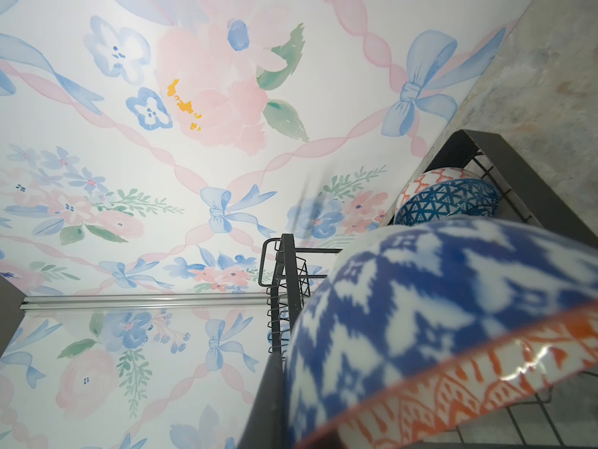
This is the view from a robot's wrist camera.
**Question:** Which one's nearer, the spot at 151,88 or the spot at 545,113?
**Answer:** the spot at 545,113

**Question:** What's the camera depth reading for the spot at 270,15 in mm?
**Answer:** approximately 294 mm

**Question:** Tell me the distance between the camera and the spot at 149,103. Give it in mm.
**Answer:** approximately 357 mm

**Question:** Give me the depth of the spot at 227,238. Give it in mm.
**Answer:** approximately 618 mm

**Question:** How far from the camera would you say the spot at 558,141 is in mm?
**Answer:** approximately 267 mm

**Question:** The spot at 295,20 is how far from the camera in mm?
**Answer:** approximately 300 mm

**Question:** Calculate the distance from the spot at 270,15 to the spot at 151,88. Give it in mm.
**Answer:** approximately 186 mm

